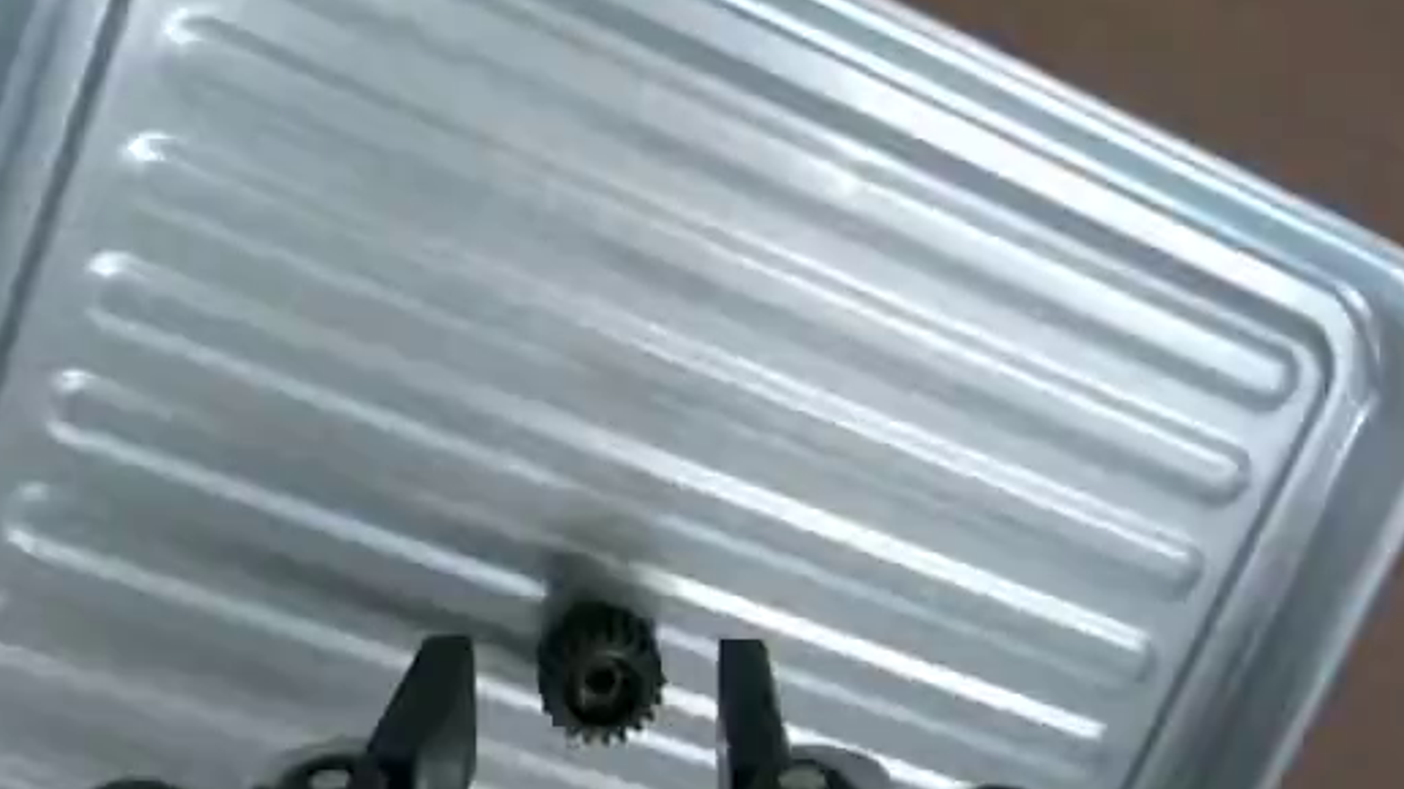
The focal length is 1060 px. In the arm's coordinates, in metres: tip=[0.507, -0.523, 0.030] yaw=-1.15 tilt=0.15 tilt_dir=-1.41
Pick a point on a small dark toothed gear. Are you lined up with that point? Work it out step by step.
Small dark toothed gear: at (599, 662)
Where the gripper would land: (588, 628)
Error right in the picture ≈ 0.001 m
Error up in the picture ≈ -0.005 m
Picture right, in the arm's axes = (cos(yaw), sin(yaw)) = (cos(-1.15), sin(-1.15)) = (0.408, -0.913)
Picture up, in the arm's axes = (-sin(yaw), cos(yaw)) = (0.913, 0.408)
Move = error right * picture right + error up * picture up = 0.001 * (0.408, -0.913) + (-0.005) * (0.913, 0.408) = (-0.004, -0.003) m
Goal = tip + move = (0.507, -0.523) + (-0.004, -0.003) = (0.503, -0.526) m
Distance to move = sqrt((-0.004)^2 + (-0.003)^2) = 0.005 m
Lined up (within 0.02 m)? 0.005 < 0.02, so yes
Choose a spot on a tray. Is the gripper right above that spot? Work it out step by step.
Tray: at (398, 224)
Where the gripper would land: (588, 628)
Error right in the picture ≈ -0.030 m
Error up in the picture ≈ 0.068 m
Picture right, in the arm's axes = (cos(yaw), sin(yaw)) = (cos(-1.15), sin(-1.15)) = (0.408, -0.913)
Picture up, in the arm's axes = (-sin(yaw), cos(yaw)) = (0.913, 0.408)
Move = error right * picture right + error up * picture up = -0.030 * (0.408, -0.913) + 0.068 * (0.913, 0.408) = (0.050, 0.055) m
Goal = tip + move = (0.507, -0.523) + (0.050, 0.055) = (0.557, -0.468) m
Distance to move = sqrt(0.050^2 + 0.055^2) = 0.074 m
Lined up (within 0.02 m)? 0.074 >= 0.02, so no
